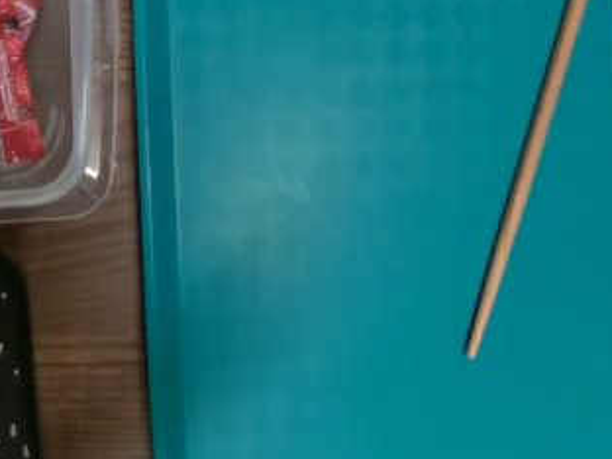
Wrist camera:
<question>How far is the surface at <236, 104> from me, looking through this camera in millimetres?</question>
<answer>It's roughly 307 millimetres from the lens.</answer>
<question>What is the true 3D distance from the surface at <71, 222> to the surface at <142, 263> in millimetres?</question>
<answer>It comes to 39 millimetres.</answer>
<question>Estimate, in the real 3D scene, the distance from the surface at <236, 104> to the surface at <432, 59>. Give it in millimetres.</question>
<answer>Looks like 98 millimetres.</answer>
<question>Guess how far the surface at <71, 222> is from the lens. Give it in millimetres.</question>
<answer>Around 291 millimetres.</answer>
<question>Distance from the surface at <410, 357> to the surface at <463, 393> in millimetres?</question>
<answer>That's roughly 34 millimetres.</answer>
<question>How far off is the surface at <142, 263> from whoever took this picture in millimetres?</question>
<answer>Roughly 299 millimetres.</answer>
